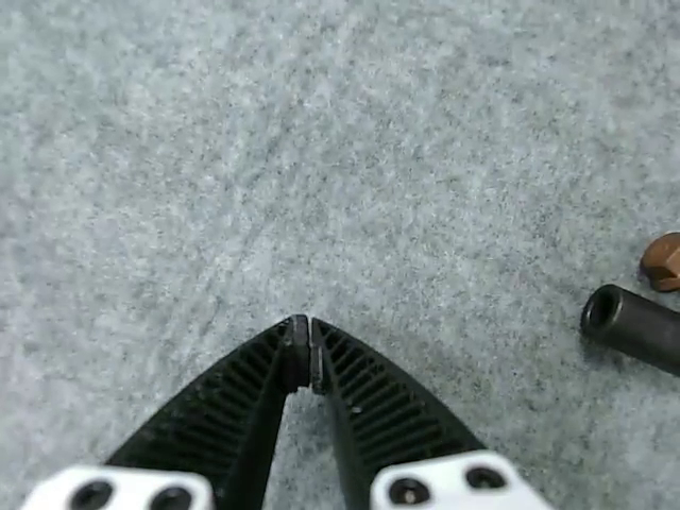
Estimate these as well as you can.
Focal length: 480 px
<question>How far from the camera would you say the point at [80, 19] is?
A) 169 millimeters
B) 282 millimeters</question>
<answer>A</answer>
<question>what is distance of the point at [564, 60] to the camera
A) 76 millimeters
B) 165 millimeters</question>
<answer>B</answer>
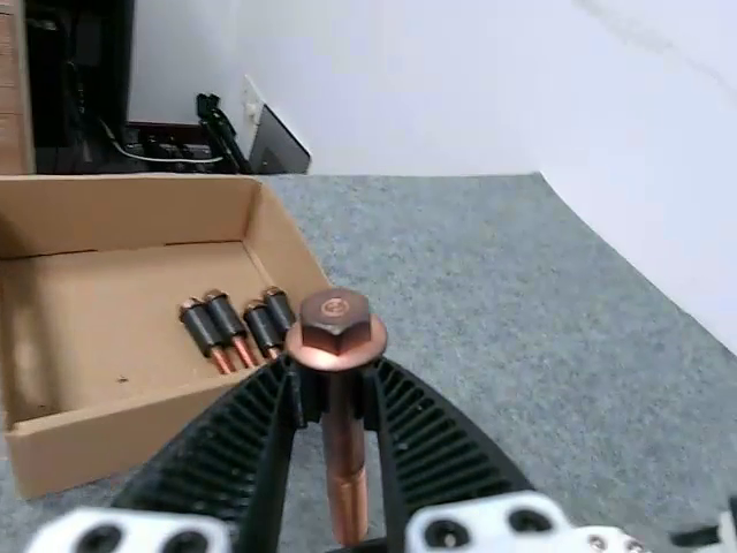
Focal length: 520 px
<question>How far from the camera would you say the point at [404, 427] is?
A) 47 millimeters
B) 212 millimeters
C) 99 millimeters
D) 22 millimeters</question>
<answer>C</answer>
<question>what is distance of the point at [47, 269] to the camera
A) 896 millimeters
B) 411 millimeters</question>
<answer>B</answer>
